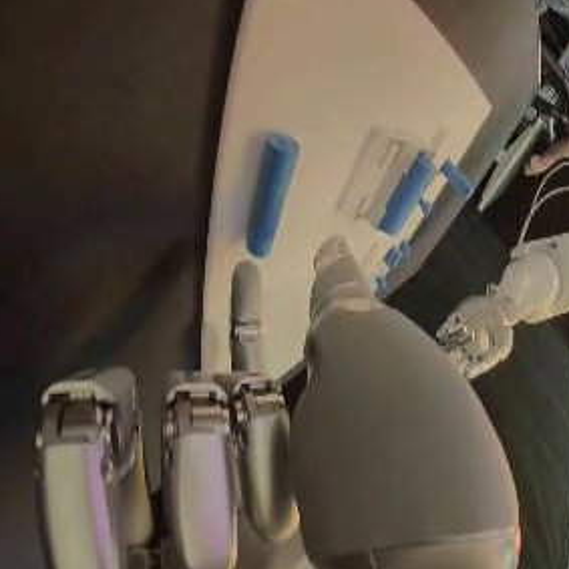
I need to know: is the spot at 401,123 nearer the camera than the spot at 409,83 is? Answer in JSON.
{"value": false}
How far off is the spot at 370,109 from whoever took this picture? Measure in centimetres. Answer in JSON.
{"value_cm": 15.3}
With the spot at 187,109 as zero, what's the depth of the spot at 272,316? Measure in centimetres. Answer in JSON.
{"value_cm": 15.1}
